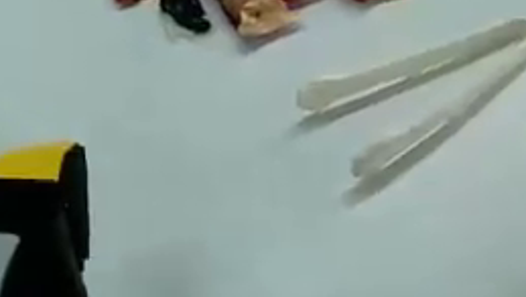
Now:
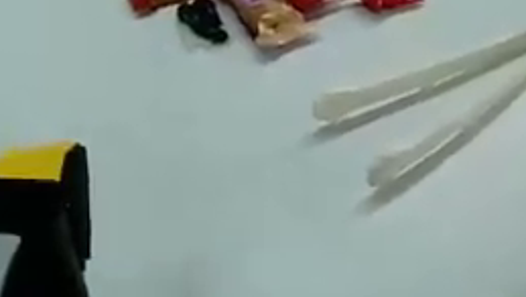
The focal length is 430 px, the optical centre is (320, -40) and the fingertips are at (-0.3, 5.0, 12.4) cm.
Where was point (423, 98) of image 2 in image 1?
[410, 87]
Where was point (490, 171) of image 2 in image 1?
[479, 161]
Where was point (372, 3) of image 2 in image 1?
out of view
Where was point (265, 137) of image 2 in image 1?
[248, 127]
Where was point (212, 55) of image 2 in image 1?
[195, 45]
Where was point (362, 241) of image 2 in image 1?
[351, 233]
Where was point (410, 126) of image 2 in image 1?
[398, 115]
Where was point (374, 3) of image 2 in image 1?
out of view
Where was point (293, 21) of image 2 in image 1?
[276, 10]
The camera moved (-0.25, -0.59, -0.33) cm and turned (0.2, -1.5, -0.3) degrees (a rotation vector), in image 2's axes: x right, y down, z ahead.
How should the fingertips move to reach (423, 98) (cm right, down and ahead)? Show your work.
Same point in image 1: (410, 87)
Lens distortion: small
Without the rotation = (410, 87) rotated by (-0.2, 1.5, 0.3) degrees = (421, 90)
Shift in y = 90 - 98 = -8 px, too small to triangulate
Estimated depth ≈ 20.5 cm
Right of the camera ≈ 5.2 cm
Down from the camera ≈ 7.0 cm
Offset = (right, down, depth) - fingertips = (5.2, 7.0, 20.5) - (-0.3, 5.0, 12.4) = (5.5, 2.0, 8.1) cm
Would the fingertips close on that exact spot? no
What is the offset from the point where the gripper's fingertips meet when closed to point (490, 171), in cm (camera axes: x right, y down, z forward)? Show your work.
Same point in image 1: (479, 161)
Lens distortion: too large to triangulate
Estimated depth ≈ 15.8 cm
Right of the camera ≈ 7.3 cm
Down from the camera ≈ 9.1 cm
Offset = (right, down, depth) - fingertips = (7.3, 9.1, 15.8) - (-0.3, 5.0, 12.4) = (7.6, 4.1, 3.4) cm
Would the fingertips close on that exact spot? no
